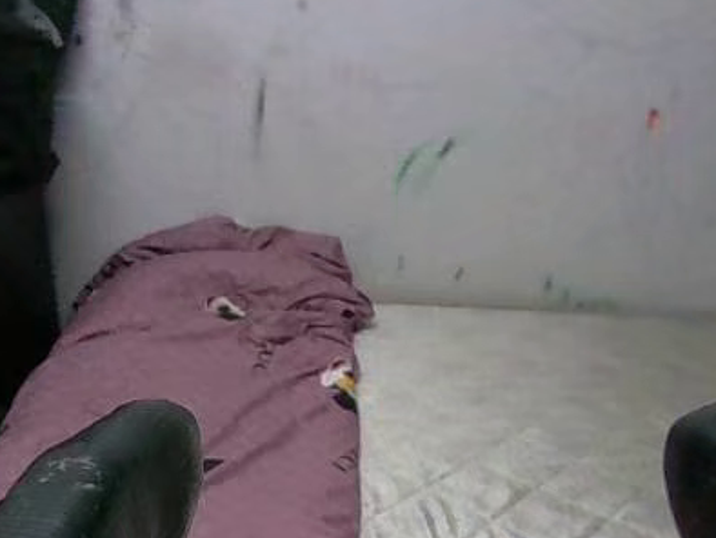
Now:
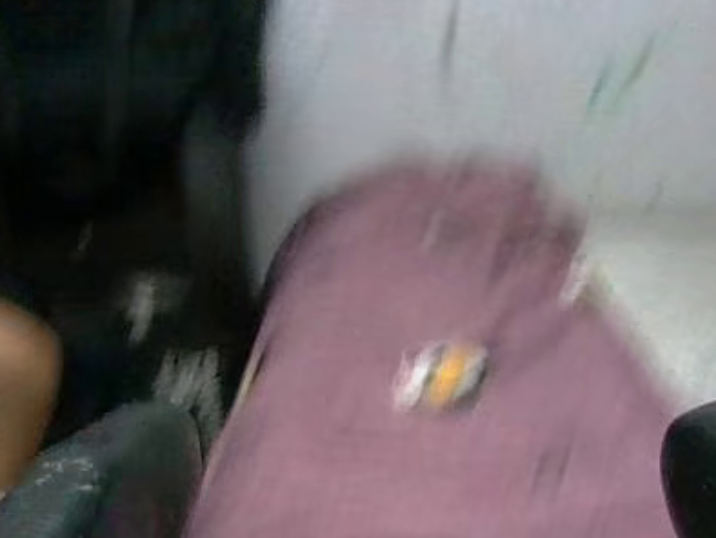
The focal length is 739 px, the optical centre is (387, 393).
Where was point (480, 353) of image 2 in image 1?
hidden
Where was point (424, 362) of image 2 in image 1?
hidden
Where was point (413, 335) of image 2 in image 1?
hidden
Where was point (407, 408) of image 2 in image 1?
hidden
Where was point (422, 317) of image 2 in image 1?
hidden
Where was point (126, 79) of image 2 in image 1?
out of view
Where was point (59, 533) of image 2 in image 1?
on the gripper
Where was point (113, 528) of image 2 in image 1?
on the gripper
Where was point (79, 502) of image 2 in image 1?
on the gripper
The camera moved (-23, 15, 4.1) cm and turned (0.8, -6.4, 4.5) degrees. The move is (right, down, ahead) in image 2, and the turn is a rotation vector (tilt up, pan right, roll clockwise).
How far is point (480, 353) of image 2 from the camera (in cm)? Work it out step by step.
Same point in image 1: hidden, so can't triangulate
Estimated depth ≈ 82.0 cm
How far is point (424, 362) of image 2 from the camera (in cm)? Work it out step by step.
Same point in image 1: hidden, so can't triangulate
Estimated depth ≈ 80.8 cm
